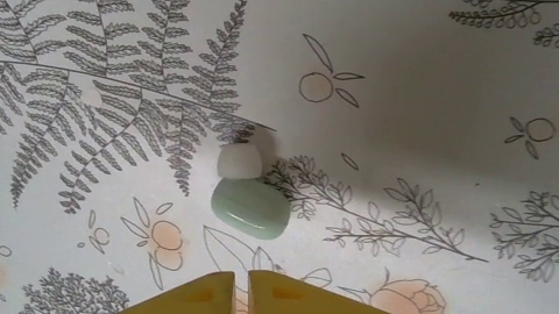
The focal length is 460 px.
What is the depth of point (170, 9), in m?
0.124
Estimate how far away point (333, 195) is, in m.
0.123
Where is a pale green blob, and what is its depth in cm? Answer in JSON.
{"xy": [252, 206], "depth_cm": 12.3}
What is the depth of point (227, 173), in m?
0.126
